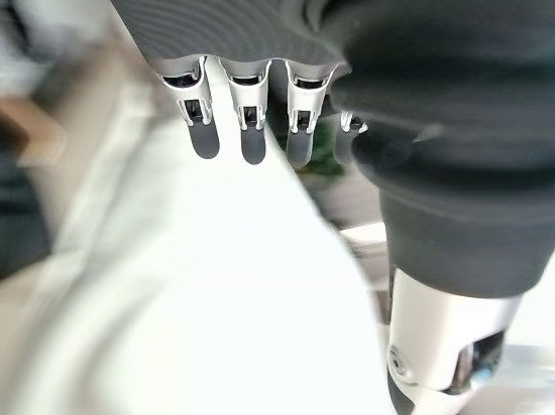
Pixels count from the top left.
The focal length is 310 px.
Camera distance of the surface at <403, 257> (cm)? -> 6.7 centimetres
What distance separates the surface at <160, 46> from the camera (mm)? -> 94 millimetres
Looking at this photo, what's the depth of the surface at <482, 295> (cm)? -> 6.1 centimetres
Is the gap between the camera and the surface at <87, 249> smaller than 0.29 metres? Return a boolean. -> false
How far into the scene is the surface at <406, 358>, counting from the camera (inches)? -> 3.1 inches
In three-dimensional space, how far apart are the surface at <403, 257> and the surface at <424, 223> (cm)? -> 1.1 centimetres
